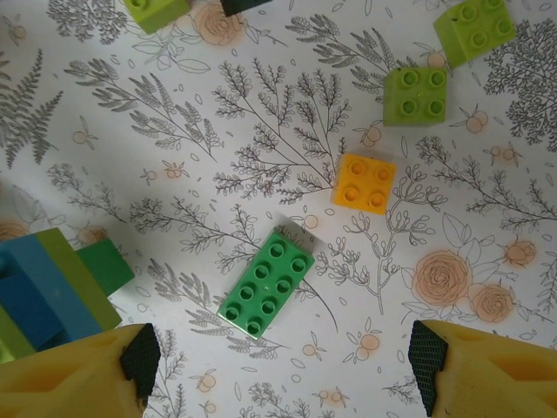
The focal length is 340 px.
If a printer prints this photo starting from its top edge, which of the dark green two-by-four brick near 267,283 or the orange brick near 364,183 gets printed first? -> The orange brick.
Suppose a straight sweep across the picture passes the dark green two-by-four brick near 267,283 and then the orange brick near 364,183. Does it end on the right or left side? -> Right.
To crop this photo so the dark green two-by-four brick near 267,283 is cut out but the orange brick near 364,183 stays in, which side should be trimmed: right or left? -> Left.
